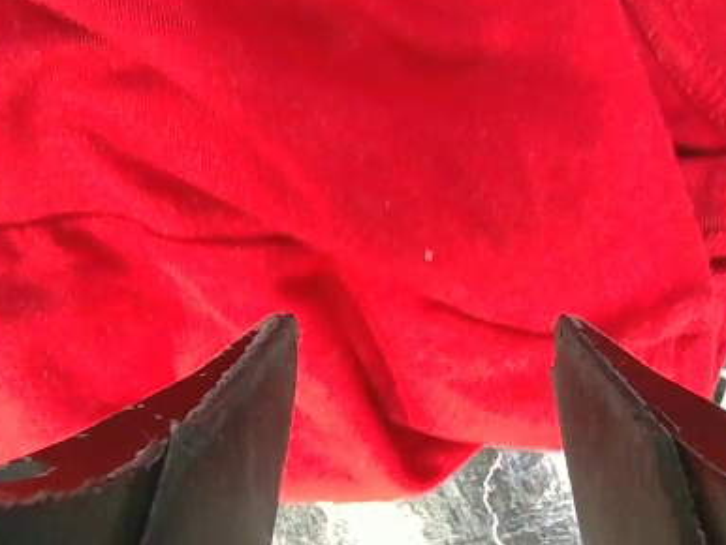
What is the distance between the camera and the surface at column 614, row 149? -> 15.4 cm
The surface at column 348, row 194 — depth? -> 15.6 cm
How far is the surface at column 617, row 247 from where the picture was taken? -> 16.1 cm
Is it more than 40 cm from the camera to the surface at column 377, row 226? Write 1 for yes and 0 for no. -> 0
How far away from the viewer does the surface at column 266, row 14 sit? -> 14.5 cm
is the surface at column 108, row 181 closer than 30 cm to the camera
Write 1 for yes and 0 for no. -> 1
